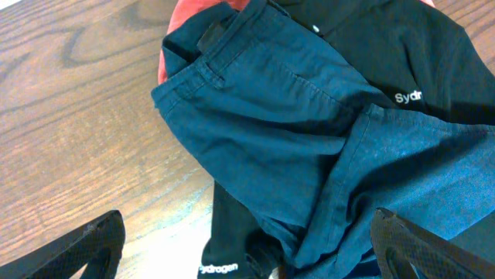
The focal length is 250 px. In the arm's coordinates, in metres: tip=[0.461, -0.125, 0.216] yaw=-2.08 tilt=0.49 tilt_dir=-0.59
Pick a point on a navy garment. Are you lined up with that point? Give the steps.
Navy garment: at (303, 139)
Spot straight below the gripper: (238, 182)
Error right in the picture ~ 0.067 m
Error up in the picture ~ 0.046 m
Picture right, in the arm's axes = (cos(yaw), sin(yaw)) = (cos(-2.08), sin(-2.08)) = (-0.487, -0.873)
Picture up, in the arm's axes = (-sin(yaw), cos(yaw)) = (0.873, -0.487)
Move = error right * picture right + error up * picture up = 0.067 * (-0.487, -0.873) + 0.046 * (0.873, -0.487) = (0.008, -0.081) m
Target = tip + move = (0.461, -0.125) + (0.008, -0.081) = (0.469, -0.206) m
Length of the move = sqrt(0.008**2 + (-0.081)**2) = 0.081 m
Lined up (within 0.02 m)? 0.081 >= 0.02, so no
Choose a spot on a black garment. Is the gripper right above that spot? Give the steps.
Black garment: at (397, 39)
Spot straight below the gripper: (238, 182)
Error right in the picture ~ 0.202 m
Error up in the picture ~ 0.177 m
Picture right, in the arm's axes = (cos(yaw), sin(yaw)) = (cos(-2.08), sin(-2.08)) = (-0.487, -0.873)
Picture up, in the arm's axes = (-sin(yaw), cos(yaw)) = (0.873, -0.487)
Move = error right * picture right + error up * picture up = 0.202 * (-0.487, -0.873) + 0.177 * (0.873, -0.487) = (0.056, -0.263) m
Target = tip + move = (0.461, -0.125) + (0.056, -0.263) = (0.517, -0.388) m
Length of the move = sqrt(0.056**2 + (-0.263)**2) = 0.269 m
Lined up (within 0.02 m)? 0.269 >= 0.02, so no
